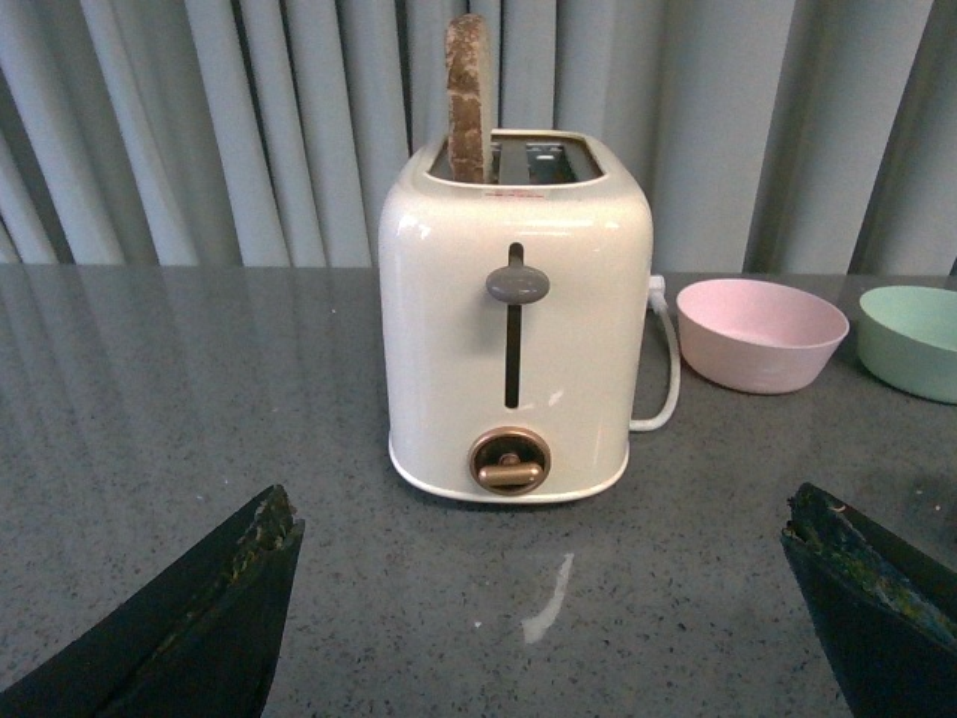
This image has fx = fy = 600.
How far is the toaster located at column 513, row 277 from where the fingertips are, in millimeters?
Approximately 142 mm.
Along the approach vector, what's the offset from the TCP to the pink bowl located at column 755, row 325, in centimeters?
Approximately 35.8 cm.
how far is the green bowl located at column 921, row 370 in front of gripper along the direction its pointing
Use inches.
Approximately 10.8 in.
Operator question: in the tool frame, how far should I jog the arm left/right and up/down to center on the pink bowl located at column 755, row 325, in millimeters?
218 mm right and 143 mm down.
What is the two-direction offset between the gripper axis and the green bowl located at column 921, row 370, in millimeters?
297 mm right and 136 mm down.
